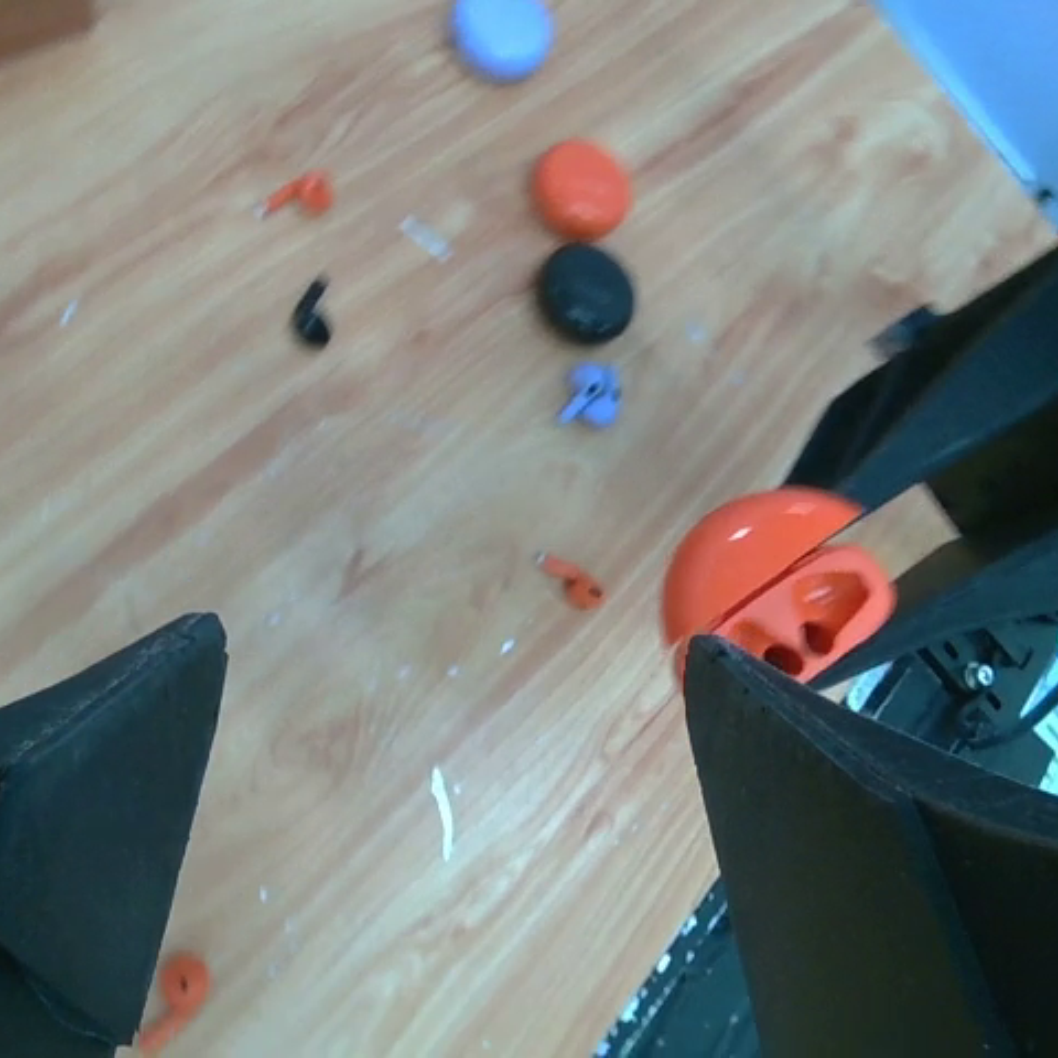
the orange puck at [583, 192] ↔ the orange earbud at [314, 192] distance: 13 cm
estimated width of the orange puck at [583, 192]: 5 cm
